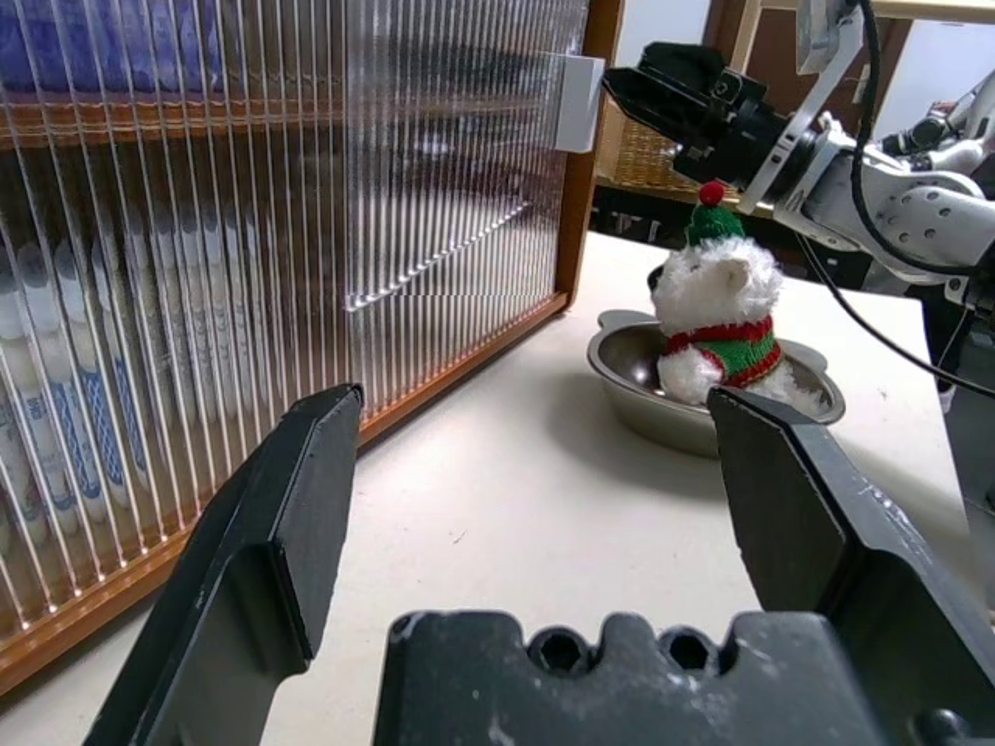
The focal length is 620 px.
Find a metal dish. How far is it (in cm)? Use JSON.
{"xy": [624, 353], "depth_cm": 38.7}
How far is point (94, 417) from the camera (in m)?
0.191
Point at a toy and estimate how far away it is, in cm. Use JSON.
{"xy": [717, 288], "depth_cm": 33.8}
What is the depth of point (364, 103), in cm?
25.3
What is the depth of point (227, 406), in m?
0.235
